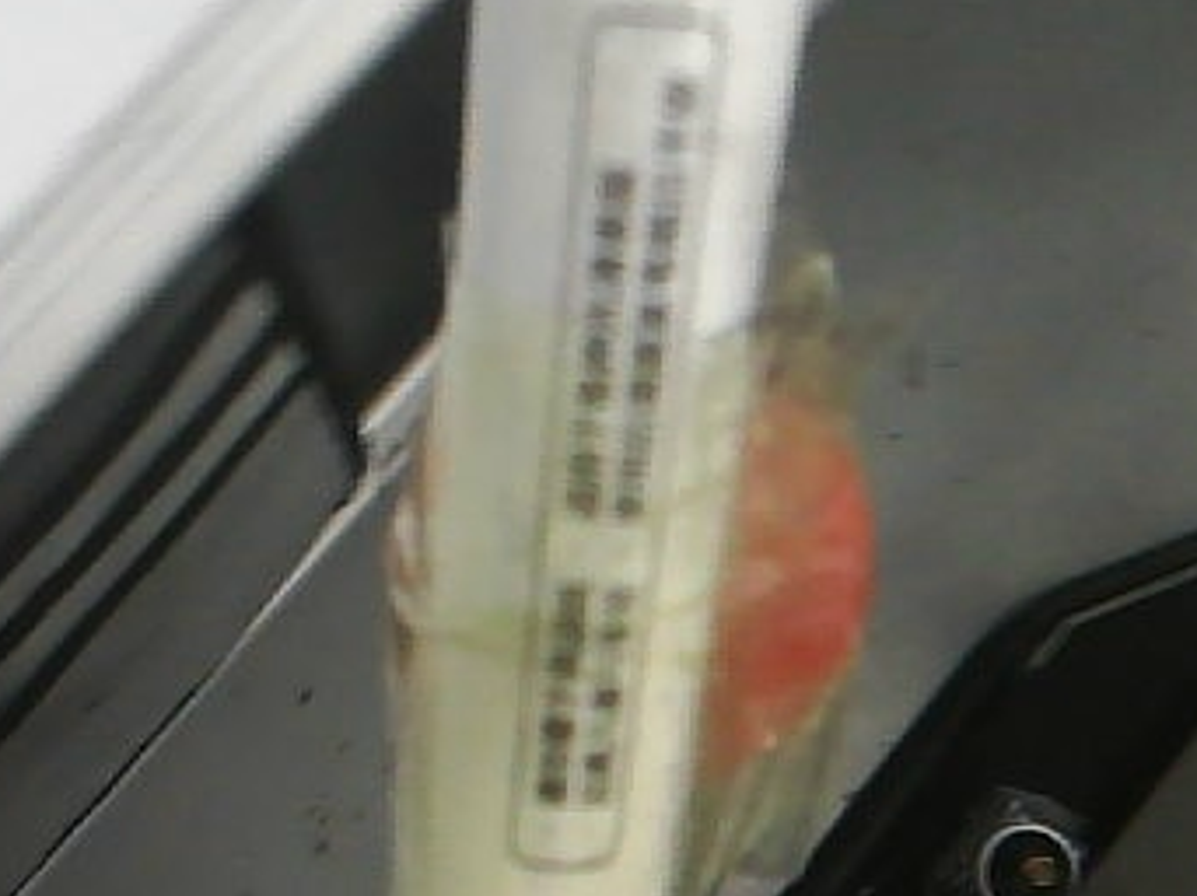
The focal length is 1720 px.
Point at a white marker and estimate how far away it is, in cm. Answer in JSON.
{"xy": [561, 537], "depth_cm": 8.7}
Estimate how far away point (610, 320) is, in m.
0.081
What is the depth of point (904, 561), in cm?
104.4
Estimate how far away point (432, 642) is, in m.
0.093
